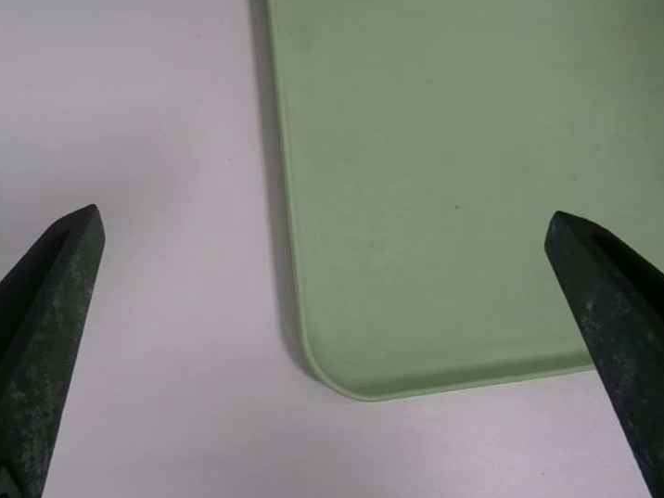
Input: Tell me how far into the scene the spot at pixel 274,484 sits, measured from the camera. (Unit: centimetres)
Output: about 27.3 cm
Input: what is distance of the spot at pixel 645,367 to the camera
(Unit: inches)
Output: about 3.7 in
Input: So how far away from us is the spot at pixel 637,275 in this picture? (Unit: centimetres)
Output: about 10.3 cm
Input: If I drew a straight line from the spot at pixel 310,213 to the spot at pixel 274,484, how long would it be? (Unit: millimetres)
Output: about 126 mm
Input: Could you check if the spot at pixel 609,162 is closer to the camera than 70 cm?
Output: yes
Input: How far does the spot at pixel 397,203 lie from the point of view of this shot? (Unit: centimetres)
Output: about 29.7 cm
